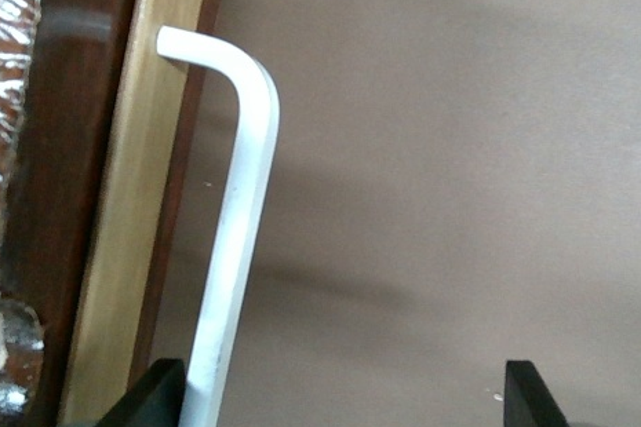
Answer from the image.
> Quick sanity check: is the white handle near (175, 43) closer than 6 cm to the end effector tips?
Nope.
